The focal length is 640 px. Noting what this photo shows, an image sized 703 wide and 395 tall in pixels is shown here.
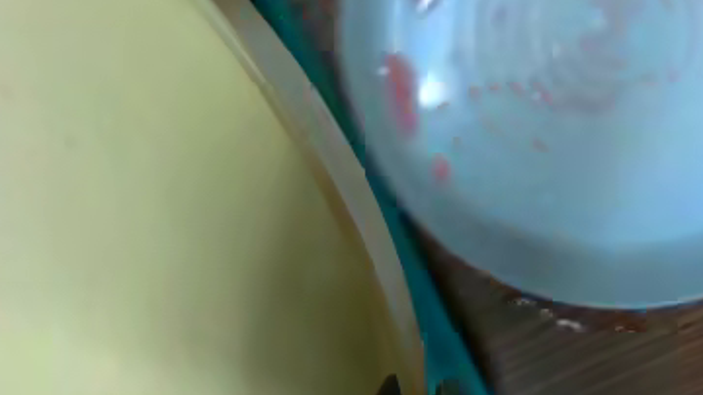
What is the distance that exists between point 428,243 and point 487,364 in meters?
0.050

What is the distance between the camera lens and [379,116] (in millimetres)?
212

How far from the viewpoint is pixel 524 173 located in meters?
0.212

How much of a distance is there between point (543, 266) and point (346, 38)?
99 millimetres

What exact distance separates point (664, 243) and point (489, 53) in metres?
0.088

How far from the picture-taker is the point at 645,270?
0.204 m

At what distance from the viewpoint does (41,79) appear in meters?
0.114

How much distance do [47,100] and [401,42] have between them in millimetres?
126

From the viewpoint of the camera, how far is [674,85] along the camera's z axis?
0.203 metres

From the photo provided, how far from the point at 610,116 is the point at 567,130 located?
1.5cm

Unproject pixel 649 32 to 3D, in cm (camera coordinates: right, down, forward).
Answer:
(10.1, -5.6, 20.3)

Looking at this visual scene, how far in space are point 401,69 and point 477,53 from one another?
27mm

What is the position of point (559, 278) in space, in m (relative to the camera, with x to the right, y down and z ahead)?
(0.069, 0.027, 0.205)

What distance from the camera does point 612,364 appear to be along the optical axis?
223mm

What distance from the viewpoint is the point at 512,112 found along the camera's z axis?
0.212 metres

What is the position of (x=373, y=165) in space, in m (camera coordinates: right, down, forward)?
(0.008, -0.011, 0.208)

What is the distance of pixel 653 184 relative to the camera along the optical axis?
0.206 m

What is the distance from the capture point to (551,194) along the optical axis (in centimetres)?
21.1
